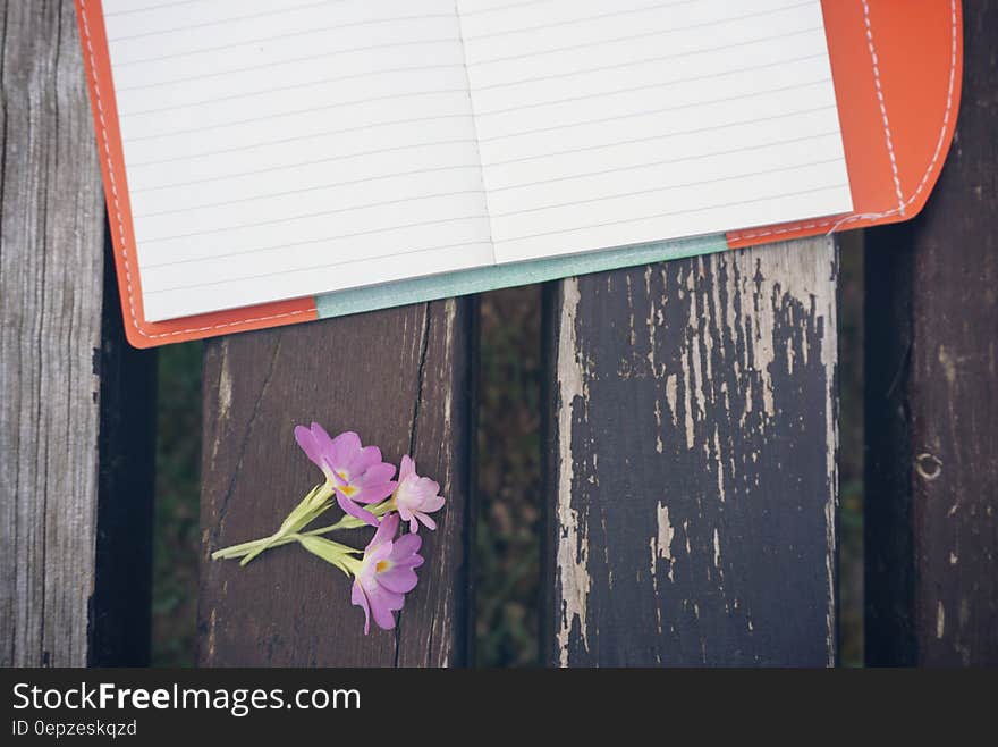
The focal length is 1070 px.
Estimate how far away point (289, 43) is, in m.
0.27
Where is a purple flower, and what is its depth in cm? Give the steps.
Position in the image: (386, 573)
Edges: (365, 635), (397, 514)
Size in pixels = sqrt((397 - 365)**2 + (635 - 514)**2) = 125 px
Physical size ~ 3.1 cm
Distance = focal length * physical size / size in pixels = 1070 * 3.1 / 125 = 26.5 cm
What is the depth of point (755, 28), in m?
0.27
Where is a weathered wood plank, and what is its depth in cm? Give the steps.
Position in the image: (693, 463)
Edges: (676, 664), (713, 256)
Size in pixels = sqrt((713 - 676)**2 + (664 - 256)**2) = 410 px
Physical size ~ 10.6 cm
Distance = focal length * physical size / size in pixels = 1070 * 10.6 / 410 = 27.7 cm
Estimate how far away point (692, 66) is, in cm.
27.3
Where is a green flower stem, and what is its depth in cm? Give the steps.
Position in the image: (297, 534)
Edges: (211, 556), (392, 502)
Size in pixels = sqrt((392 - 211)**2 + (556 - 502)**2) = 189 px
Physical size ~ 4.8 cm
Distance = focal length * physical size / size in pixels = 1070 * 4.8 / 189 = 27.2 cm
